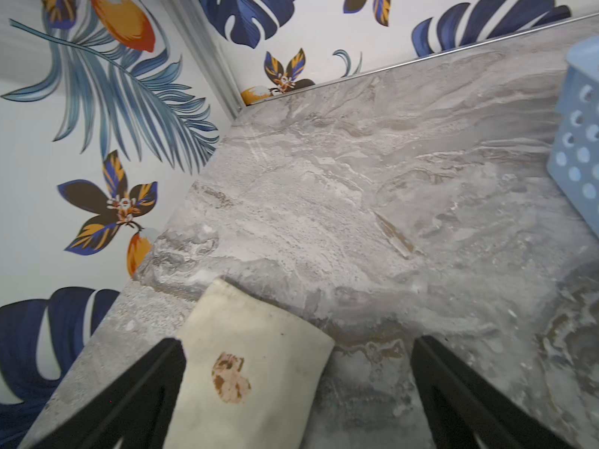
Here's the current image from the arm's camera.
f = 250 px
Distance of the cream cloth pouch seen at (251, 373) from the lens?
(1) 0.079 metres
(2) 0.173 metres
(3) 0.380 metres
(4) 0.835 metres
(2) 0.173 metres
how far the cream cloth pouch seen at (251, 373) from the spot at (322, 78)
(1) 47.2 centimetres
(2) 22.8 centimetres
(1) 47.2 centimetres
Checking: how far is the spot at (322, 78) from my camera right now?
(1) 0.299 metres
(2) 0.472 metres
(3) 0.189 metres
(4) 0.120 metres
(2) 0.472 metres
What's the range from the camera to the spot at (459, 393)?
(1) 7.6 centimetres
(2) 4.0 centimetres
(1) 7.6 centimetres
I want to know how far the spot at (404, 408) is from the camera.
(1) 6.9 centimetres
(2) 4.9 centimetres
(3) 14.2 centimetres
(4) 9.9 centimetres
(3) 14.2 centimetres
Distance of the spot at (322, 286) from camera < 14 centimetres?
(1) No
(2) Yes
(1) No
